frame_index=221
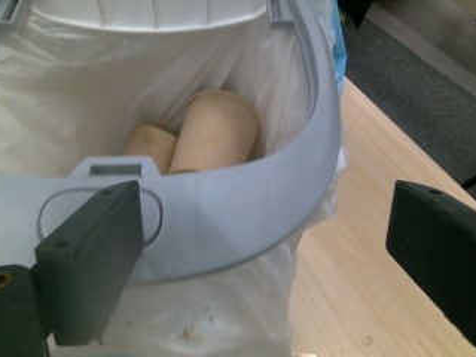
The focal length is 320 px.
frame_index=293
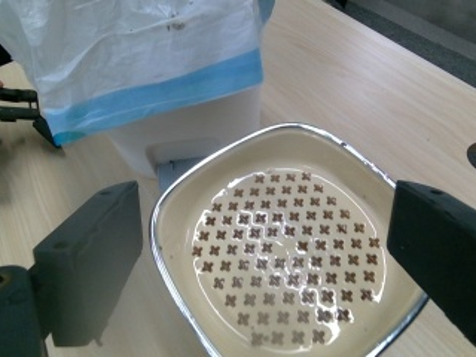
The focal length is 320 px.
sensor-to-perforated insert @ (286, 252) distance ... 0.20 meters
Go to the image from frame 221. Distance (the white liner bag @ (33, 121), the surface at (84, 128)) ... 0.06 meters
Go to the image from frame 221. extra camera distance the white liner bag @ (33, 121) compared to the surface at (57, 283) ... 0.14 meters
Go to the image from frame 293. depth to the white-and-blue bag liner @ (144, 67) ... 0.19 meters
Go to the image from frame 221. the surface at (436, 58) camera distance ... 1.49 meters
